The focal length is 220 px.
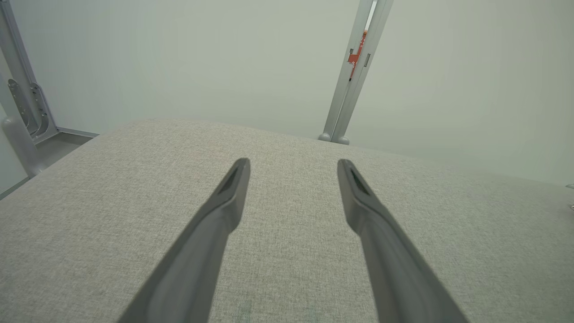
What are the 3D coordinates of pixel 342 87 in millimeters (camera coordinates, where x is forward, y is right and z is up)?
(641, 164, 196)

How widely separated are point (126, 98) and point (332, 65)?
666 millimetres

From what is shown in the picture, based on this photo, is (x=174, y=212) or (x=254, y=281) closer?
(x=254, y=281)

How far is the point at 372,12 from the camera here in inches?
21.13

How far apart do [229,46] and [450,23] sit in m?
0.575

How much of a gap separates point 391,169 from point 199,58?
585 mm

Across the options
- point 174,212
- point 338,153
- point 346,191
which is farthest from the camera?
point 338,153

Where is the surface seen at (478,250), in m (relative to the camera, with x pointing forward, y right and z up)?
(0.235, 0.214, -0.108)

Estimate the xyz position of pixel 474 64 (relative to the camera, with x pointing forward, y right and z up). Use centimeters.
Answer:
(57.6, 51.2, 24.5)

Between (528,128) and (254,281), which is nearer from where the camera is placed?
(254,281)

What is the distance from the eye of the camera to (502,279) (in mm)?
209

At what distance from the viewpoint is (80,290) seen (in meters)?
0.150

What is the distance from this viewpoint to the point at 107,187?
0.232 m

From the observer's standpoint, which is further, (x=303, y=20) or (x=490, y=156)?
(x=490, y=156)

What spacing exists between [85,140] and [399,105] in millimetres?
1104

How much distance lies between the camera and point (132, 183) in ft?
0.795

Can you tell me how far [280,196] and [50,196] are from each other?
0.244 meters

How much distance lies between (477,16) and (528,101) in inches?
12.62

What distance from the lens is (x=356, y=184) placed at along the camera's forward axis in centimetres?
8.9

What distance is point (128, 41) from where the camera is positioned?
2.003 ft

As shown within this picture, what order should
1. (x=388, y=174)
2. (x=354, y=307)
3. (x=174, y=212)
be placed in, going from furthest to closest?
(x=388, y=174) → (x=174, y=212) → (x=354, y=307)

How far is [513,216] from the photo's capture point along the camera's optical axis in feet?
0.989

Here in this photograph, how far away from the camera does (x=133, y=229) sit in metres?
0.195
